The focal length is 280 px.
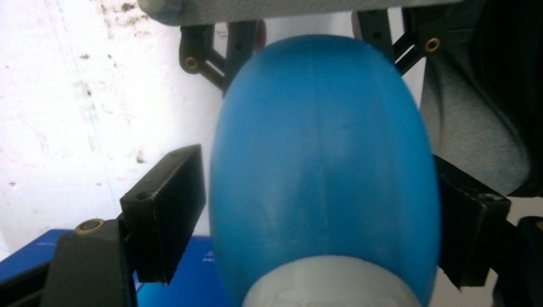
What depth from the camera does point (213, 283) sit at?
23.4cm

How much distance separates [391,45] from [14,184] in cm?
38.2

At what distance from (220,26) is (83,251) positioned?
0.674 feet

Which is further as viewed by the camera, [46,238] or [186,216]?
[46,238]

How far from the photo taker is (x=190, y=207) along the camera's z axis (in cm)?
9.4

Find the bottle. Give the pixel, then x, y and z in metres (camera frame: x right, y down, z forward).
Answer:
(323, 166), at (0.011, 0.003, 0.059)

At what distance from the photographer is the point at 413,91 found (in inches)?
8.94

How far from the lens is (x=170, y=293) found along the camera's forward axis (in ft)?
0.741

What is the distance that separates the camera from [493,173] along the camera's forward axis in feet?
1.072

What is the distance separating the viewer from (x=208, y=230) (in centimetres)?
29.2

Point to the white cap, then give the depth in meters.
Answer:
(329, 284), 0.051 meters

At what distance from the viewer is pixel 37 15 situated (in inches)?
9.21

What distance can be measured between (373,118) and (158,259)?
0.218 feet

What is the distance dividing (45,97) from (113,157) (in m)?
0.081

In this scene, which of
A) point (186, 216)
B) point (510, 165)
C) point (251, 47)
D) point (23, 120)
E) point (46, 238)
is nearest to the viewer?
point (186, 216)

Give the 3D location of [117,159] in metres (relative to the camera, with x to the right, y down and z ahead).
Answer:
(-0.153, 0.005, 0.274)

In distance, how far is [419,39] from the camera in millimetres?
105

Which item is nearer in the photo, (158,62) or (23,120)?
(158,62)

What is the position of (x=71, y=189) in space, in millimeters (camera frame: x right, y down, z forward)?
(-212, 38, 292)
